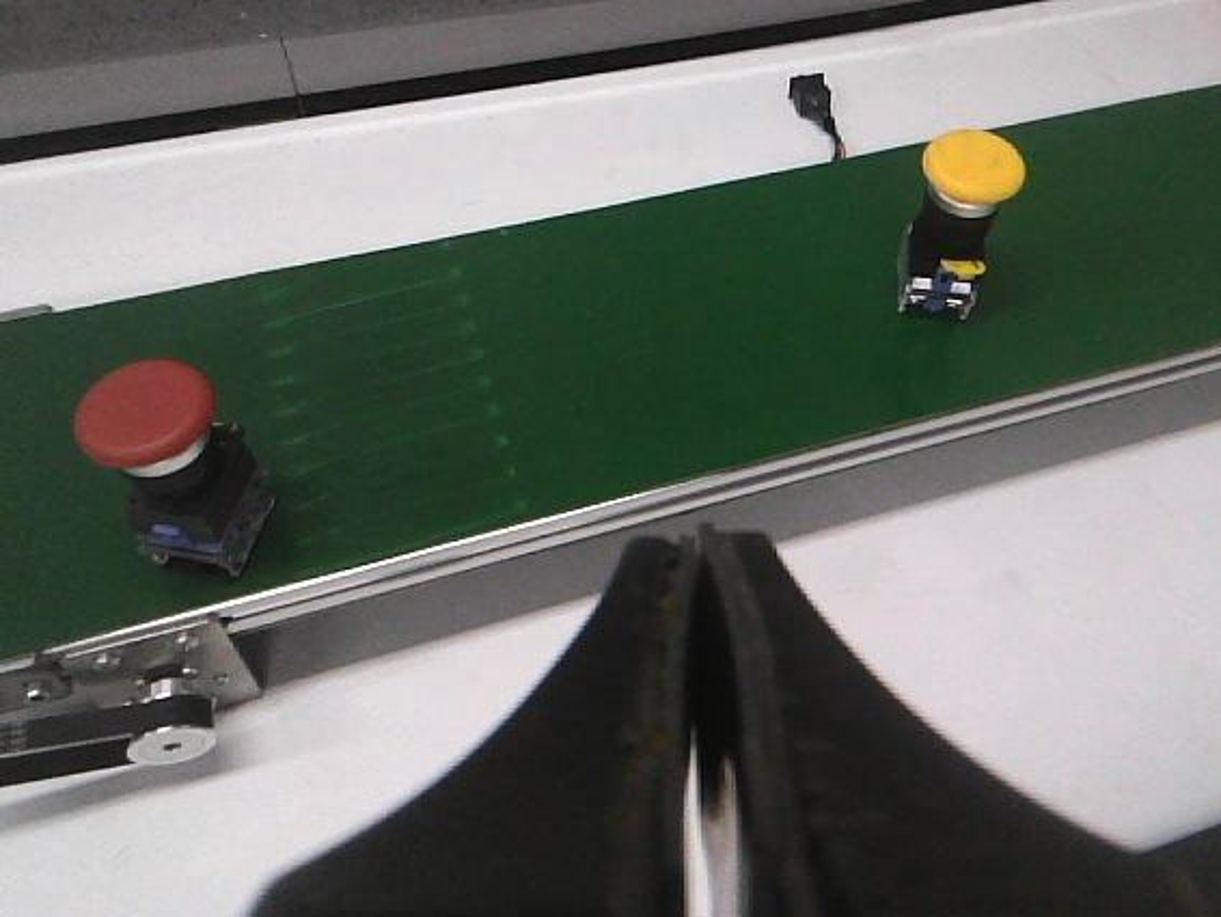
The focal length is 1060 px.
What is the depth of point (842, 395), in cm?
41.5
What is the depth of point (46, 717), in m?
0.352
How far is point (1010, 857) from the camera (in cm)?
6.1
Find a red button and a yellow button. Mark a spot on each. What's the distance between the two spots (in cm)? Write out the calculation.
Red button: at (152, 408), depth ≈ 31.5 cm
Yellow button: at (976, 167), depth ≈ 38.8 cm
Offset in the image plane ≈ 27.7 cm
Depth offset = 38.8 − 31.5 = 7.3 cm
Straight-line distance = √(offset in the image plane² + depth offset²) = √(27.7² + 7.3²) = 28.6 cm
